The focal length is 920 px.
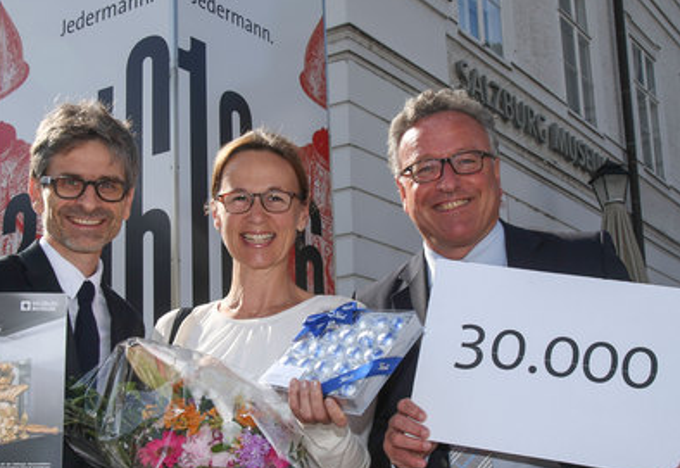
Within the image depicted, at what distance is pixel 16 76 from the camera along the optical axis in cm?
491

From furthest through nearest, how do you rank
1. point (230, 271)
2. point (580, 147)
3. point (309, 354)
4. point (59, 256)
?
point (580, 147)
point (230, 271)
point (59, 256)
point (309, 354)

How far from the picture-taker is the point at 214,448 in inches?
75.7

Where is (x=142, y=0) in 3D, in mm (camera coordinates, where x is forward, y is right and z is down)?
(4468, -965, -1138)

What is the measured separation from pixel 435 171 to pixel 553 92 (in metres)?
9.26

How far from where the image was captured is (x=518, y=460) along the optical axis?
243 cm

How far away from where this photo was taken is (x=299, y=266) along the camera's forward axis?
4.80m

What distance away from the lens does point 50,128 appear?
2410 millimetres

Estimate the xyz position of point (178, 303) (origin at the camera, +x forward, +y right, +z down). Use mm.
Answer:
(4169, -732, 313)

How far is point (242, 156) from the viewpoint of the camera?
8.55 feet

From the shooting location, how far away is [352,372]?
6.31 feet

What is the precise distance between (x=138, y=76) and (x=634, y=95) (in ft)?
36.1

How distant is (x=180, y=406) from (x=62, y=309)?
12.7 inches

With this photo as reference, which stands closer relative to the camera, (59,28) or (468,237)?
(468,237)

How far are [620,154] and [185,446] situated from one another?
1260cm

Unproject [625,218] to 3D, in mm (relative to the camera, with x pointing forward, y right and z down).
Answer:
(9864, 3013, -165)

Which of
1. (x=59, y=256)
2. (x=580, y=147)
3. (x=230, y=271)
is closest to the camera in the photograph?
(x=59, y=256)

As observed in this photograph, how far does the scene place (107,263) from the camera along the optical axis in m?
4.29

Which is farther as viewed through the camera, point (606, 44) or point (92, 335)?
point (606, 44)

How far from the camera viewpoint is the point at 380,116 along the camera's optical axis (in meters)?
7.58

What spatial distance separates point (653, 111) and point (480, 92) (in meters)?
7.08

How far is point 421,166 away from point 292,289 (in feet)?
1.69

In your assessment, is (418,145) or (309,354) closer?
(309,354)
